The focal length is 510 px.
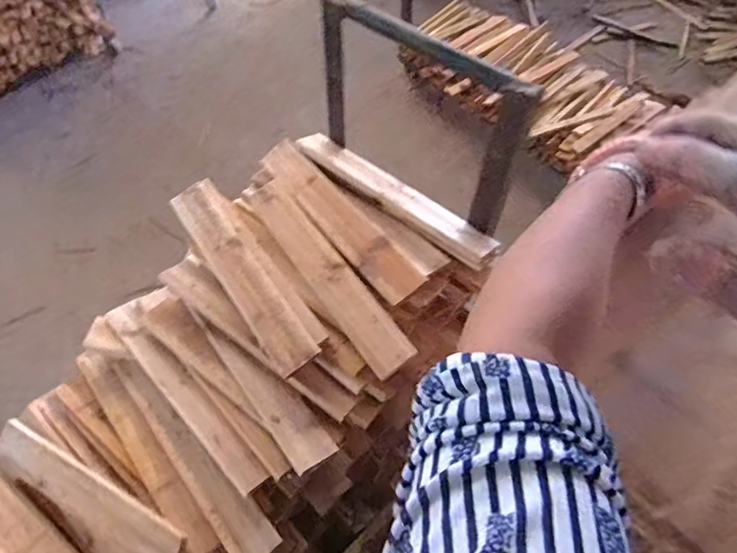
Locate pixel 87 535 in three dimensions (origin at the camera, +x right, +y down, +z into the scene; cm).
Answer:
(-55.5, 51.0, 97.1)

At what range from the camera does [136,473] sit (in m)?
0.985

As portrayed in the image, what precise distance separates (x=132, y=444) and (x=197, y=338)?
24.6 cm

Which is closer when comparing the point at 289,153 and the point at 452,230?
the point at 452,230

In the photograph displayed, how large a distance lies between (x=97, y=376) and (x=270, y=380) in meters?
0.414

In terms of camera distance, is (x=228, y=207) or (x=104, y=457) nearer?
(x=104, y=457)

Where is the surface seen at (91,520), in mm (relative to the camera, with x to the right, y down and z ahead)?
(-543, 478, 964)

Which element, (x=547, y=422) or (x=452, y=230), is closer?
(x=547, y=422)

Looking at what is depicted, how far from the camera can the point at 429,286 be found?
1.033 meters

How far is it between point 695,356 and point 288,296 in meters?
0.755

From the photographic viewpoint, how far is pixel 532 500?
198 mm

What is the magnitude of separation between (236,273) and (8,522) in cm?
65.5

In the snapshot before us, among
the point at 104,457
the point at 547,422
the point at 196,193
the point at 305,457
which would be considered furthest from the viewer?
the point at 196,193

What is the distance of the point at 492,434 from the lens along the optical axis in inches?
8.94

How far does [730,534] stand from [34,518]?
114.4 cm

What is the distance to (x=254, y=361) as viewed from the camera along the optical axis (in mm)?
1020

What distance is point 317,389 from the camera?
38.51 inches

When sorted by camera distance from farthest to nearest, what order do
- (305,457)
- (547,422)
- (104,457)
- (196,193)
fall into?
(196,193) → (104,457) → (305,457) → (547,422)

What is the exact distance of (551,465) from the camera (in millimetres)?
210

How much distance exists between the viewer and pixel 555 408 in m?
0.232

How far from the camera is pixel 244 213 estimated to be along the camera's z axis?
1.151 m

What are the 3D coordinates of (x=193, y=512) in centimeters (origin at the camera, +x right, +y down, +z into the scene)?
(-33.0, 44.5, 94.2)

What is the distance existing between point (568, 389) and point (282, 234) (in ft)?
3.029
